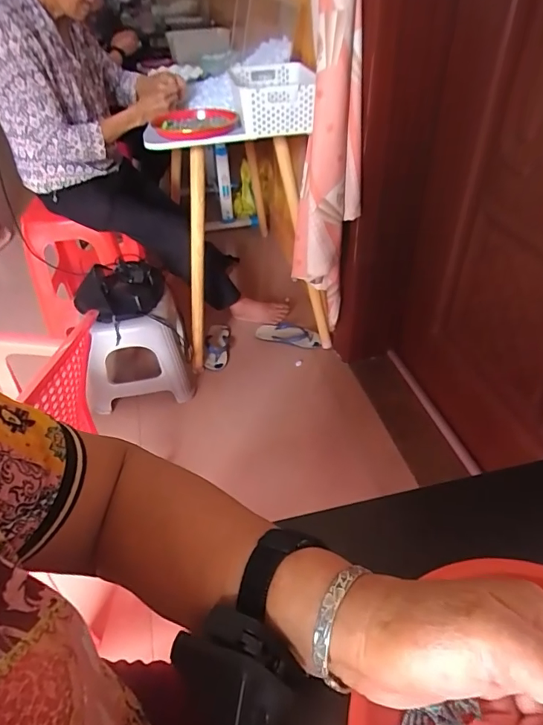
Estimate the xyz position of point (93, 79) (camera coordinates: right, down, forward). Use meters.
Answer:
(-0.519, -0.825, 1.347)

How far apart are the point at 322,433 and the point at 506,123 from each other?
931 millimetres

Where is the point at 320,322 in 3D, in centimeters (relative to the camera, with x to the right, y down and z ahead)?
(17.4, -14.2, 164.7)

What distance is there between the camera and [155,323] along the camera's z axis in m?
1.297

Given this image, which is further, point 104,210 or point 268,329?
point 268,329

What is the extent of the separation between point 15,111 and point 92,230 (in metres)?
0.348

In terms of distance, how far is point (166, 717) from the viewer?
43.1 centimetres

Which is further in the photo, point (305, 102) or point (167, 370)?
point (167, 370)

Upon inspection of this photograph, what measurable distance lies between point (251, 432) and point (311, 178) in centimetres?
77.1

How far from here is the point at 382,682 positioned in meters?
0.200

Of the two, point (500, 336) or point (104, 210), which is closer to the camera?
point (500, 336)

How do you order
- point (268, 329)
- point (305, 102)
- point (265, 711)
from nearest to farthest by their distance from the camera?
point (265, 711), point (305, 102), point (268, 329)

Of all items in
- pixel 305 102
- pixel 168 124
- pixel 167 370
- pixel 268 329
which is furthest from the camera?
pixel 268 329

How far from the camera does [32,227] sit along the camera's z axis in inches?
55.50

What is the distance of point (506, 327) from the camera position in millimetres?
1133

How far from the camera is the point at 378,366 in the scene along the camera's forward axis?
5.024 ft

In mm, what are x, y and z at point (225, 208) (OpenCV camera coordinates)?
(-239, -791, 2381)

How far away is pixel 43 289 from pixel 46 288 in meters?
0.010

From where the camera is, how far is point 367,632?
20.0cm

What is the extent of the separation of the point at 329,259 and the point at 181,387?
0.619 metres

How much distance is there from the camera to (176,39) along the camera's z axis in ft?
7.015

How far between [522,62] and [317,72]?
0.458 meters

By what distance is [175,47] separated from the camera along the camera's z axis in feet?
7.017
